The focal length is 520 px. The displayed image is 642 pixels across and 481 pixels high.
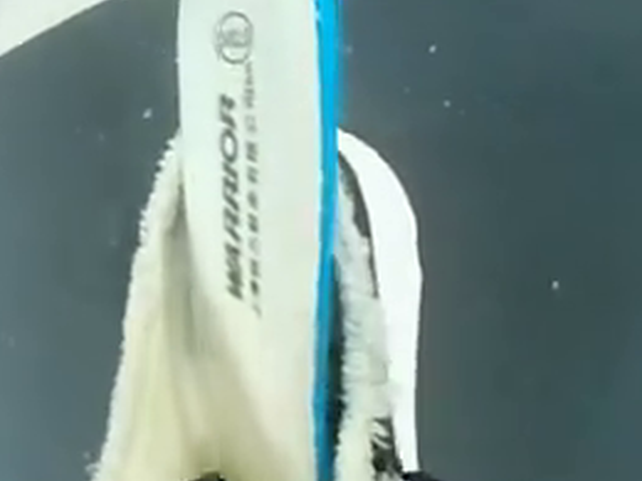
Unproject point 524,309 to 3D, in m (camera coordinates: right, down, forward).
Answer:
(0.066, 0.021, 0.159)

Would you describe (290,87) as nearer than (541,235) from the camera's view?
Yes

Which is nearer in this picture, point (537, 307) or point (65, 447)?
point (537, 307)

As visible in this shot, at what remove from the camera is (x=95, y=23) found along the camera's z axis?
8.66 inches

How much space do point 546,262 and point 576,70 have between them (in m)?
0.07

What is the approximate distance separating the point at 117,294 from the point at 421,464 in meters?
0.15

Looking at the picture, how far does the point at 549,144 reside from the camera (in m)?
0.15

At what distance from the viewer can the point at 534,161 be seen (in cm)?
15.6

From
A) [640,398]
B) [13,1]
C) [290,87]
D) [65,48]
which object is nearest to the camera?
[290,87]

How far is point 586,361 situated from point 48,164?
9.75 inches

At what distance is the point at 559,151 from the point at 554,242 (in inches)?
1.16

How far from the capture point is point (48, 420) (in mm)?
242

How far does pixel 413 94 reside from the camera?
0.555 ft

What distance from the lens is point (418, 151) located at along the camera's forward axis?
0.556 feet

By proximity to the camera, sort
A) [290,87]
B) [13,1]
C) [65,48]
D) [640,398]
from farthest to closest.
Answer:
[13,1] → [65,48] → [640,398] → [290,87]

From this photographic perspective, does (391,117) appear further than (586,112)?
Yes

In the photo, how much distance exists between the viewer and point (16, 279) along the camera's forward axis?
245mm

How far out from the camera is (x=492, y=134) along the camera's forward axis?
0.16m

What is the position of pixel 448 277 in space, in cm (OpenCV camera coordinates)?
(4.2, 1.2, 16.7)

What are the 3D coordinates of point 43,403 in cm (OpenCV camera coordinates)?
(-15.0, 8.5, 24.3)

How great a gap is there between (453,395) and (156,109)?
0.528 feet

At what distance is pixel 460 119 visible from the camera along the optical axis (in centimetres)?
16.4
